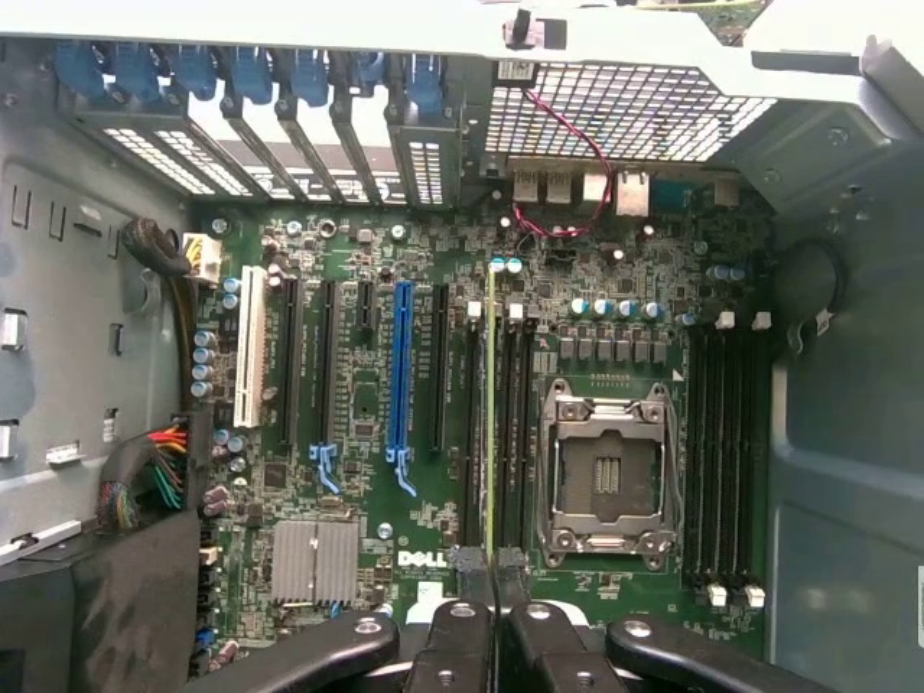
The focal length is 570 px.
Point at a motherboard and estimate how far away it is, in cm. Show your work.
Position in the image: (430, 383)
Edges: (215, 416), (765, 418)
Apparent size = sqrt((765 - 215)^2 + (418 - 416)^2) = 550 px
True size ≈ 30.7 cm
Depth = focal length * true size / apparent size = 570 * 30.7 / 550 = 31.8 cm
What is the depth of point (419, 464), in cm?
31.5
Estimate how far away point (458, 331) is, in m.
0.319
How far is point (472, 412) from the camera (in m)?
0.313
